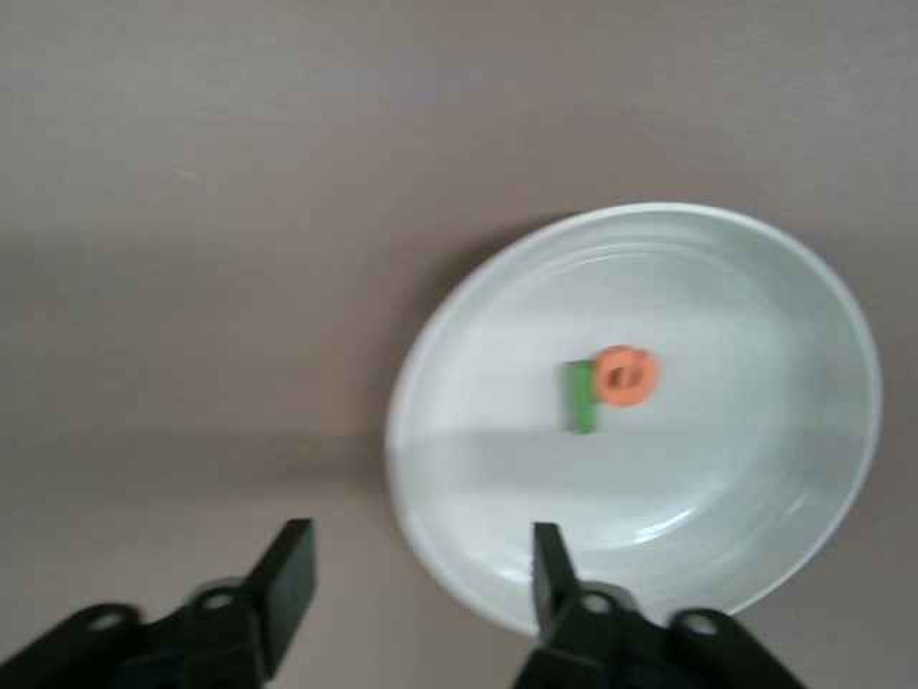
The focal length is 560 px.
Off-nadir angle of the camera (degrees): 17 deg
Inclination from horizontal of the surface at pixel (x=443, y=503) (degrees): 30 deg
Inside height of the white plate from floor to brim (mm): 20 millimetres
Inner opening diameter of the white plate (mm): 186 millimetres
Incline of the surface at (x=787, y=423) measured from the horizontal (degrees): 21 deg
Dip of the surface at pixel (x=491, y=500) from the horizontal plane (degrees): 9 deg
